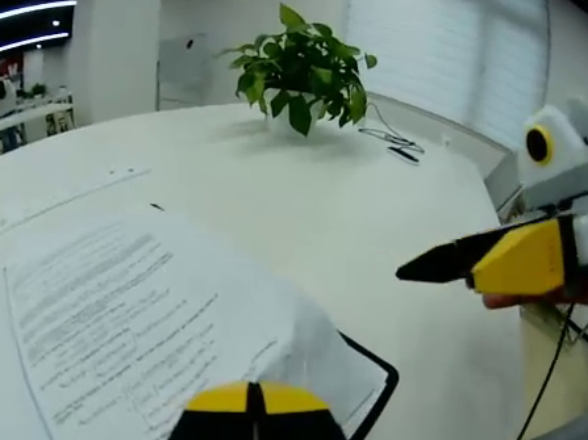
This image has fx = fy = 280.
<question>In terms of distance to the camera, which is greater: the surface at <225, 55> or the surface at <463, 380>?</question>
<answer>the surface at <225, 55></answer>
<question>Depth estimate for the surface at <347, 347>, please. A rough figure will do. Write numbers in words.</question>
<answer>seventeen centimetres</answer>
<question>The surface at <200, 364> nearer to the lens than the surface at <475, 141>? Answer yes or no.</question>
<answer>yes</answer>
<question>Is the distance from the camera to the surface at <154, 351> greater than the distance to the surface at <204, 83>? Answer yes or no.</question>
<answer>no</answer>
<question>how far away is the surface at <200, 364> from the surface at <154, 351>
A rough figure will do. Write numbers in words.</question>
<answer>three centimetres</answer>
